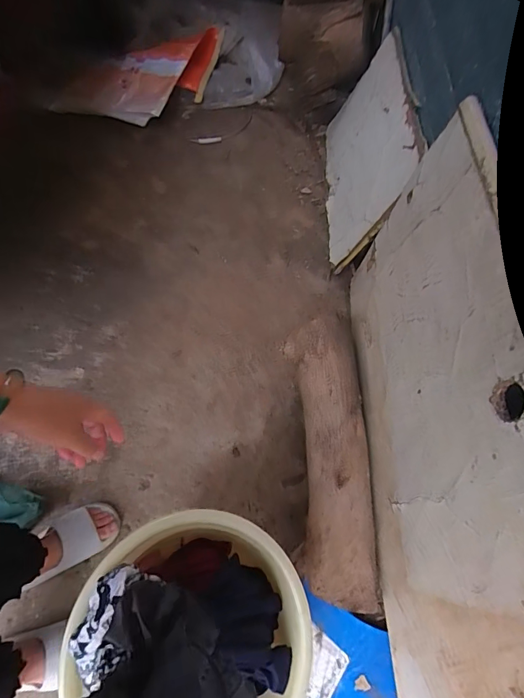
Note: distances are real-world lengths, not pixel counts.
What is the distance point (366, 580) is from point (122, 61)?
1787 millimetres

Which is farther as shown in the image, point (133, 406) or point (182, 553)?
point (133, 406)

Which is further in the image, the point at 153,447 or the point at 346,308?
the point at 346,308

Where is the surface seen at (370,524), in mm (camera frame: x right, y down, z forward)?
(227, 366, 791)

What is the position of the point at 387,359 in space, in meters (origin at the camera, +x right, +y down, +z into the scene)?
(0.280, 0.023, 0.844)

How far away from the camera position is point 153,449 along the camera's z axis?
0.95m

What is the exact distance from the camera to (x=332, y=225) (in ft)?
3.98

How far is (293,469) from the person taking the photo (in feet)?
3.06

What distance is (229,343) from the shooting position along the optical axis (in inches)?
42.24

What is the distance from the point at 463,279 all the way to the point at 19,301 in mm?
1174

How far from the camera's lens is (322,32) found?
50.74 inches

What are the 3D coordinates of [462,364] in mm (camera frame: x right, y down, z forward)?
(312, 24, 590)

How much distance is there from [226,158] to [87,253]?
614 mm

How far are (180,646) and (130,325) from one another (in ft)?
2.76

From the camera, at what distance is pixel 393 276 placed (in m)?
0.86

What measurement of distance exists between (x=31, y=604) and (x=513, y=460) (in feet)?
3.10

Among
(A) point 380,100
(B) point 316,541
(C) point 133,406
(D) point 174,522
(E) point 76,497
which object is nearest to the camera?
(D) point 174,522

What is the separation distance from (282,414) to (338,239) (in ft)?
1.84

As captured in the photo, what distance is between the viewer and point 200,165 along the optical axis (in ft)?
4.48

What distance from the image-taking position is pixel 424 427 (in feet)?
2.21

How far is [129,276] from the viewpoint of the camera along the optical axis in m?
1.17

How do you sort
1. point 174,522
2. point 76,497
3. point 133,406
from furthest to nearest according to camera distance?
point 133,406, point 76,497, point 174,522

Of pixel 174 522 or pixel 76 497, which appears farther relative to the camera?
pixel 76 497
